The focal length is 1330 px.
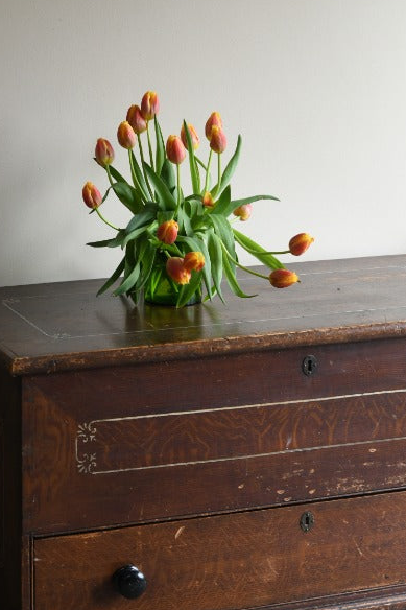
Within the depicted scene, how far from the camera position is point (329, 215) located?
323 cm

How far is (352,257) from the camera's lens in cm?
327

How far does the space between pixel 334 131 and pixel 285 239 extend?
288 millimetres

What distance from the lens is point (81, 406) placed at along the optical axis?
8.18 feet

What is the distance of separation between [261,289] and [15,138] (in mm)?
642

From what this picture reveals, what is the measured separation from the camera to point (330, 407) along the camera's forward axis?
2659 millimetres

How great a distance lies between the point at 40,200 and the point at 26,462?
75 centimetres

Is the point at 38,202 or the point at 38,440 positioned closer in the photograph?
the point at 38,440

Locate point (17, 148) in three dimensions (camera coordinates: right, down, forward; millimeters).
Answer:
(-412, -347, 2979)

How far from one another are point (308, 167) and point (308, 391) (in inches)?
29.5

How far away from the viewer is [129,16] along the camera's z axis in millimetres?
3001

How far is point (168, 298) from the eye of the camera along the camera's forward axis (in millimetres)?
2756

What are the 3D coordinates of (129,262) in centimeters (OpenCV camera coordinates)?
(-15, -9, 272)

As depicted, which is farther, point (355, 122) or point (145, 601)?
point (355, 122)

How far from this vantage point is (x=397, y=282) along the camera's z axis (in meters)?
2.98

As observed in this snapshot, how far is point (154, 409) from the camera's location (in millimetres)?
2544

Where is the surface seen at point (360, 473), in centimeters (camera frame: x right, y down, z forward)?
(32, 34, 271)

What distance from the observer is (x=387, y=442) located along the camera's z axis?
2.72 metres

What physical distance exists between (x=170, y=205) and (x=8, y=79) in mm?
521

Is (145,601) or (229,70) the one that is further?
(229,70)

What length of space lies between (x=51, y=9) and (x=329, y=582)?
1371mm
